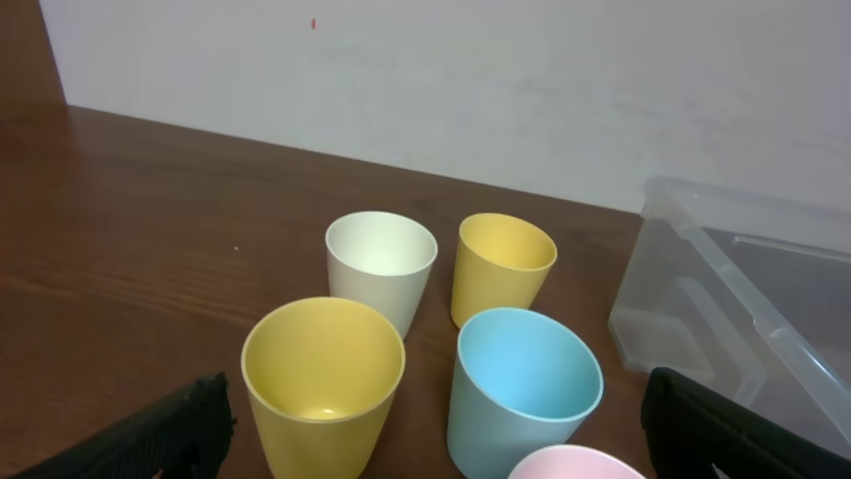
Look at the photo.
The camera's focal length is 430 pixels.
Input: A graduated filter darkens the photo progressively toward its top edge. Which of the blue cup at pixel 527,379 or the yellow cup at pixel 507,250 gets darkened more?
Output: the yellow cup
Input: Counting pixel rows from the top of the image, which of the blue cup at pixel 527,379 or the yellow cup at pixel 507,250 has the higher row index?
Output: the blue cup
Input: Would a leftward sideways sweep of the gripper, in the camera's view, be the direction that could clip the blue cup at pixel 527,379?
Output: no
